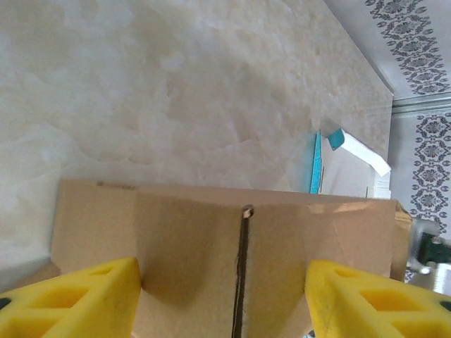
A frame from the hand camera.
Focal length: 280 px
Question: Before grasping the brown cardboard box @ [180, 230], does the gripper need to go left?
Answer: Yes.

